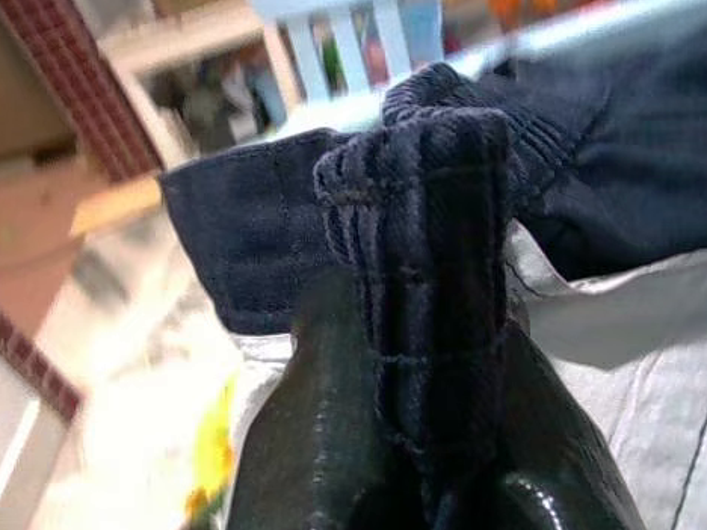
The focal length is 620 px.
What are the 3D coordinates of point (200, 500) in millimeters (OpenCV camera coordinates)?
(-210, 323, 841)

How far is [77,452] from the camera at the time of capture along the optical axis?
96.2 centimetres

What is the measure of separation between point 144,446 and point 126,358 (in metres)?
0.189

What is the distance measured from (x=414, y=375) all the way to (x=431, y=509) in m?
0.013

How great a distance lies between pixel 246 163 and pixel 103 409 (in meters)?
1.007

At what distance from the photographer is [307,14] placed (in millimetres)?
1022

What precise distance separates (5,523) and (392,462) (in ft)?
3.453

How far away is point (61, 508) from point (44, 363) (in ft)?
0.761

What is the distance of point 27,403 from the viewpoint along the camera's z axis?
972 mm

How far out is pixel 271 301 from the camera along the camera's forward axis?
0.115 m

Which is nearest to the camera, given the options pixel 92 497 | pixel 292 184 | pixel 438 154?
pixel 438 154

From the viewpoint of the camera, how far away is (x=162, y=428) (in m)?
0.950

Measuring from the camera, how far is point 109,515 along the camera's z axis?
883 mm

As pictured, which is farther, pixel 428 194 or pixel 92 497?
pixel 92 497

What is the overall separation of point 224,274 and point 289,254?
13 millimetres

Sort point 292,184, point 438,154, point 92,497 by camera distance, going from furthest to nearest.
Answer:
point 92,497 → point 292,184 → point 438,154

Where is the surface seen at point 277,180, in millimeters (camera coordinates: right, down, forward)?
(-13, -15, 107)

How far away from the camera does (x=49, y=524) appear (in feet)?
2.959

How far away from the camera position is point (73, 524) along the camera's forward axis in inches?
35.01

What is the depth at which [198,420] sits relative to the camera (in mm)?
941

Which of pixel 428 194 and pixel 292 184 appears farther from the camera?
pixel 292 184

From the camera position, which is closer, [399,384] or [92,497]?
[399,384]

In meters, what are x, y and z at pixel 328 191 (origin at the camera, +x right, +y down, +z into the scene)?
(-0.003, -0.008, 0.064)
